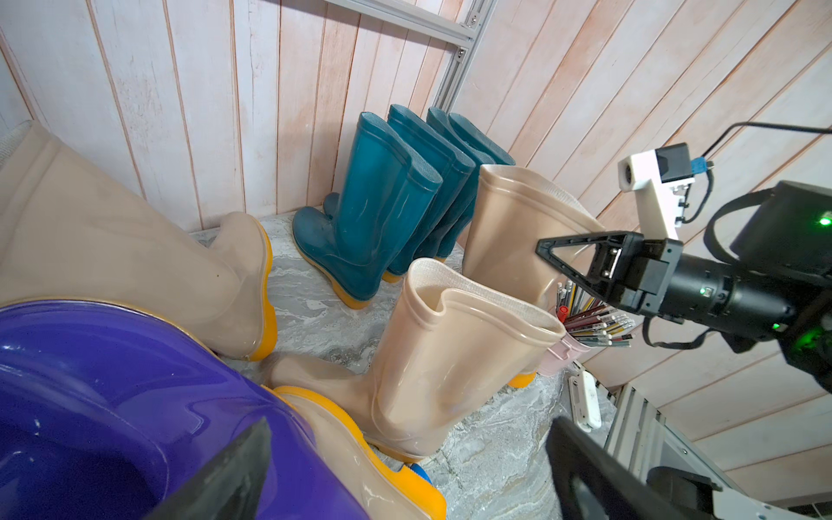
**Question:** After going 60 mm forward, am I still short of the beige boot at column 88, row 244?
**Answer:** Yes

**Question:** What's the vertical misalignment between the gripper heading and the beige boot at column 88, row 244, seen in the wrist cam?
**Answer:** 1 mm up

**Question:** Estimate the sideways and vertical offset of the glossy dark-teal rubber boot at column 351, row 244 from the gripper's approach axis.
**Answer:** 93 mm left; 96 mm down

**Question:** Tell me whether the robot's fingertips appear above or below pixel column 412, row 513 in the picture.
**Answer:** Above

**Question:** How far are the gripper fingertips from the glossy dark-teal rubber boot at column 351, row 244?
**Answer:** Approximately 395 mm

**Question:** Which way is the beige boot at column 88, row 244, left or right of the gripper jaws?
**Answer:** Left

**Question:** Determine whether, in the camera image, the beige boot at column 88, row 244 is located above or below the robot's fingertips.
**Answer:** Above

